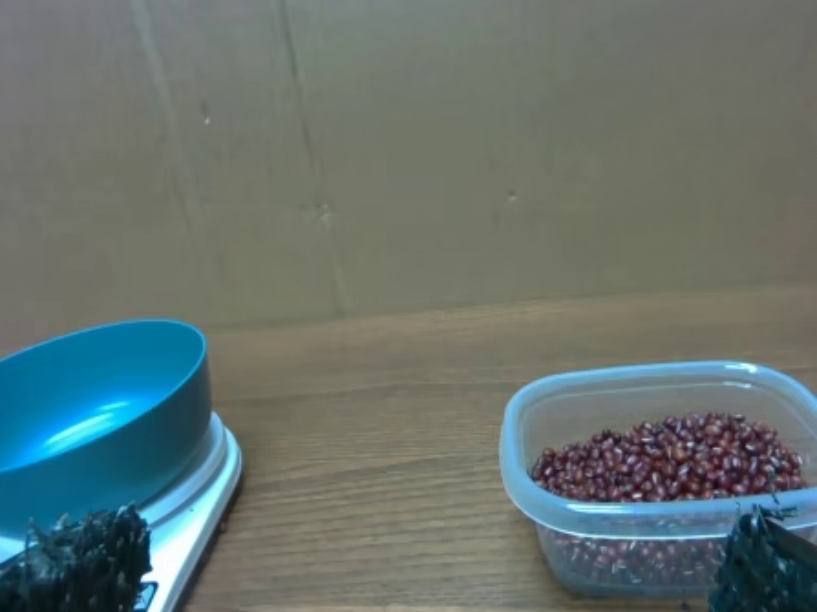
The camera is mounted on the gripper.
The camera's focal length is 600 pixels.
What forward advance puts the fingertips level with the white scale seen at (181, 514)? approx. 7.9 inches
So is the white scale left of the fingers, or right of them? left
The blue bowl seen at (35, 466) within 20 inches of the fingers' ends? (yes/no) yes
